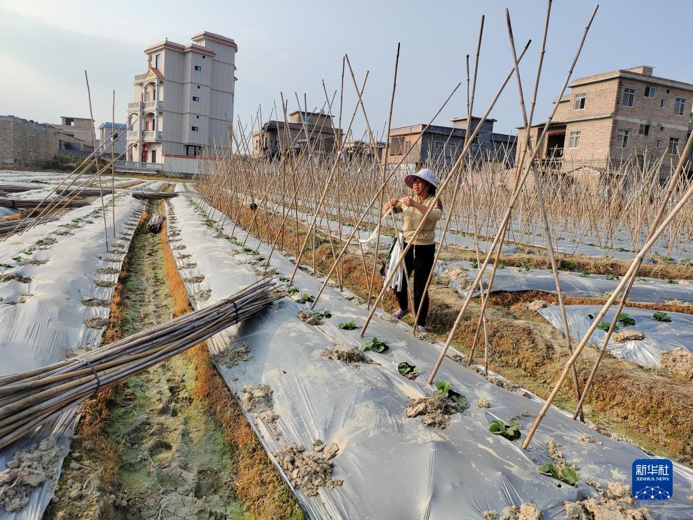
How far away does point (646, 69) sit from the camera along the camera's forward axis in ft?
77.7

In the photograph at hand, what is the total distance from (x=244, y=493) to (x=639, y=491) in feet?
6.24

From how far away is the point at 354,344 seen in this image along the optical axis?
3363 mm

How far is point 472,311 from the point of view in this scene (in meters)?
4.78

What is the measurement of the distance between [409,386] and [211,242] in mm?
5094

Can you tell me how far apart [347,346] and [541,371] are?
1.99 meters

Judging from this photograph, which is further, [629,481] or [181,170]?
[181,170]

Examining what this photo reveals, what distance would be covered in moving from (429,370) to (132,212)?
1018 centimetres

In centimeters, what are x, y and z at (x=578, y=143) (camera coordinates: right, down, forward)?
(1357, -681, 2455)

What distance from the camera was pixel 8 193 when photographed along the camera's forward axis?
12227mm

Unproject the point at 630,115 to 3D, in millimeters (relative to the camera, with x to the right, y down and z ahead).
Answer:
(15410, -7843, 22828)

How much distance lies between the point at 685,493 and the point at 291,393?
2.04m

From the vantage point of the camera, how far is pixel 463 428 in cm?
220

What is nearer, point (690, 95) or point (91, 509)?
point (91, 509)

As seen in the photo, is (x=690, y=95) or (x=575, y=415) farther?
(x=690, y=95)

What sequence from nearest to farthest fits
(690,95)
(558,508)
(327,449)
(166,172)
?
(558,508) → (327,449) → (690,95) → (166,172)

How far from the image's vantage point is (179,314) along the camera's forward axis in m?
4.61

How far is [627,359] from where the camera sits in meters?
3.88

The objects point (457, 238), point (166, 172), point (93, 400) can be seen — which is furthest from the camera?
point (166, 172)

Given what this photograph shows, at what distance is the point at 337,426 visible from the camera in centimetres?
231

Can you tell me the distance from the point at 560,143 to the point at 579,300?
27.9 m

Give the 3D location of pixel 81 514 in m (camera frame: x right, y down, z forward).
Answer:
(-1.17, 1.12, 1.86)

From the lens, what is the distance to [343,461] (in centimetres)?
207
